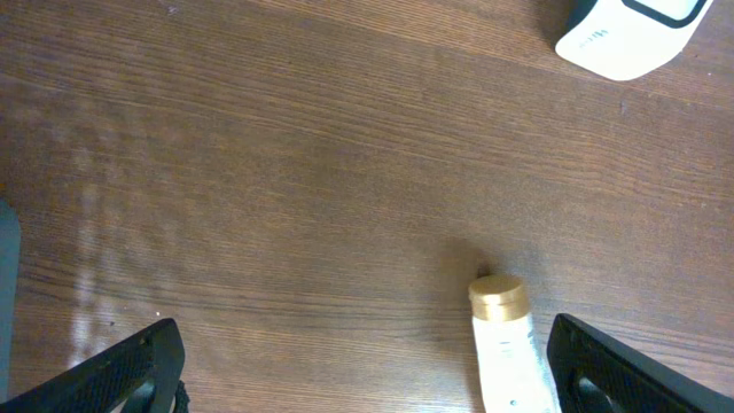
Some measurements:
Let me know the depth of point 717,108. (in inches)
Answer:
Approximately 15.4 in.
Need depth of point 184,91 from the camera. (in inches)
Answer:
Roughly 12.2 in from the viewpoint.
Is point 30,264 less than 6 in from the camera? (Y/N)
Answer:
N
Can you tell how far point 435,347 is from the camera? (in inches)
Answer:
Approximately 13.8 in.
